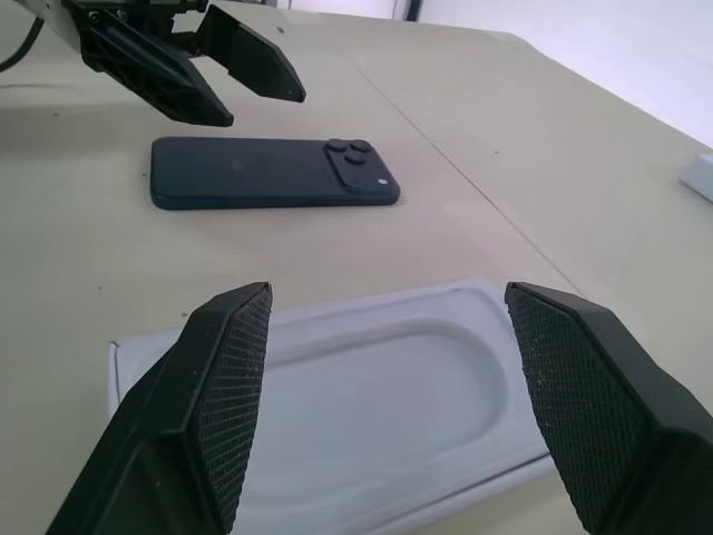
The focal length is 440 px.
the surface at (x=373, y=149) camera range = 13.5 inches
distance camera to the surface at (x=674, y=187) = 16.5 inches
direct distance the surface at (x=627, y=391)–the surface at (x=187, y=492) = 2.5 inches
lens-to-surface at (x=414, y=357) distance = 7.6 inches
